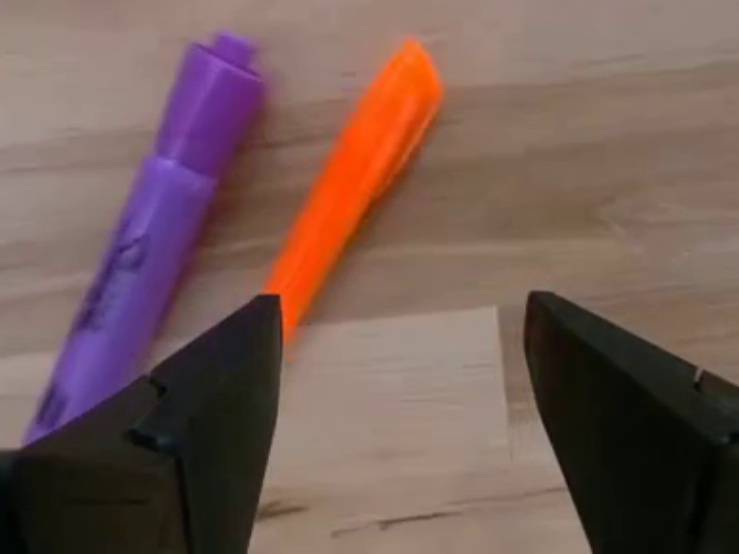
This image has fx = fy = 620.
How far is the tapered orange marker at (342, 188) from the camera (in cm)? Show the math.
Physical span: about 1.4 cm
Endpoints: (319, 174), (373, 206)
Span in pixels = sqrt((373 - 319)^2 + (206 - 174)^2) = 63 px
Depth = focal length * physical span / span in pixels = 620 * 1.4 / 63 = 13.8 cm
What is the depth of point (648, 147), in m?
0.140
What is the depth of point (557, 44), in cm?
13.7
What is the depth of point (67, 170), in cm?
15.1
